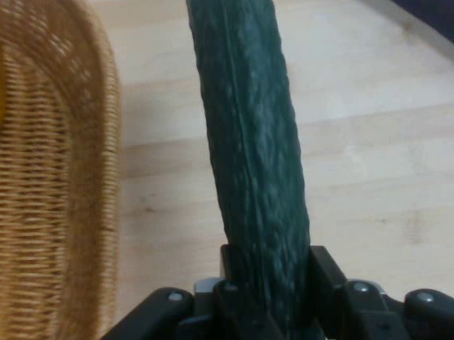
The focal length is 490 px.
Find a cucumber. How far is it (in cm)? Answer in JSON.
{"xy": [240, 60], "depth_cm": 16.3}
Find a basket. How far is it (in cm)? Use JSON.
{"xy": [24, 265], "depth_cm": 33.2}
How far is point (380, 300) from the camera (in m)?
0.128
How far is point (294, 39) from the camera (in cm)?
37.4
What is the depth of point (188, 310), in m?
0.132
